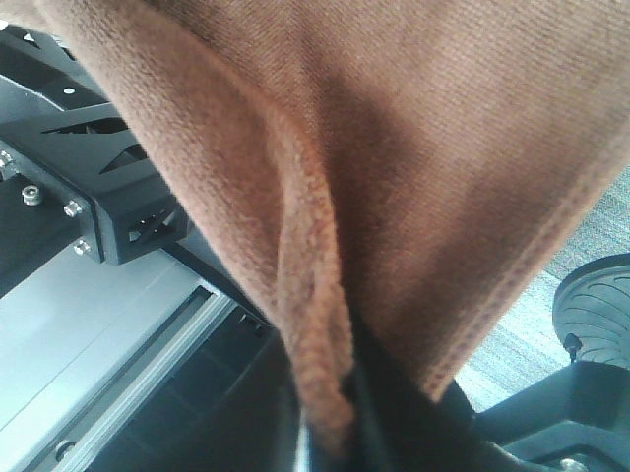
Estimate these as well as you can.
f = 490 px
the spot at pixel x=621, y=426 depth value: 6.7 inches
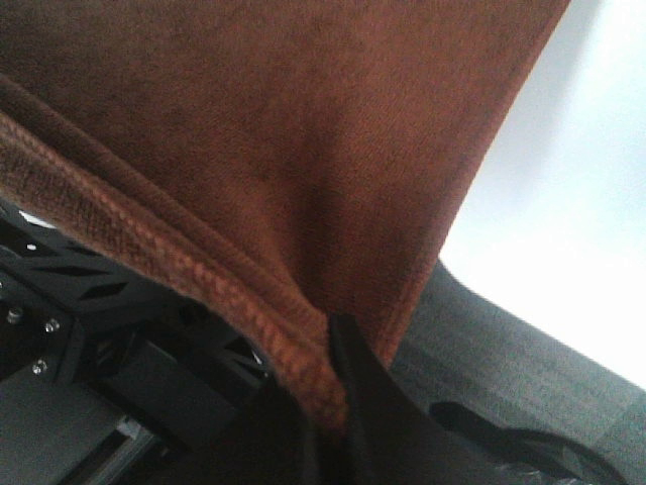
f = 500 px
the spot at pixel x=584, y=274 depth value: 9.8 inches
